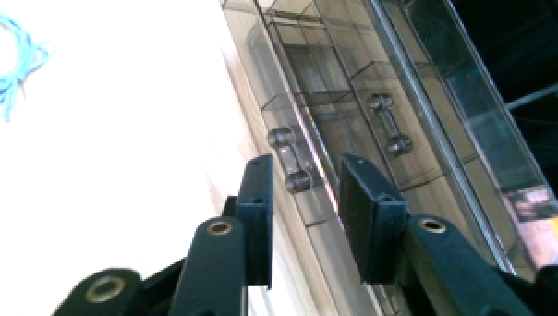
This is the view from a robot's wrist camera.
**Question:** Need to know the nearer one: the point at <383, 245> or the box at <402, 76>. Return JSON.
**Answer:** {"value": "point at <383, 245>"}

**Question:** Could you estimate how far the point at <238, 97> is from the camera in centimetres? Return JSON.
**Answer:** {"value_cm": 22.0}

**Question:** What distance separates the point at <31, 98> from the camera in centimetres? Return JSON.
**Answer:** {"value_cm": 14.8}

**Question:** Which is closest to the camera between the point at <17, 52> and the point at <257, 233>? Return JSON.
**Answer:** {"value": "point at <257, 233>"}

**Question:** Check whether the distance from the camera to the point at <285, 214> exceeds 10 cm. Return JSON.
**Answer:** {"value": true}

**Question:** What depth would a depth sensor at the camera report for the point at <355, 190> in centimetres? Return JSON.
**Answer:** {"value_cm": 8.4}

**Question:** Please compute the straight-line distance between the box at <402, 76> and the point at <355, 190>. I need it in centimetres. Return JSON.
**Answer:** {"value_cm": 9.5}

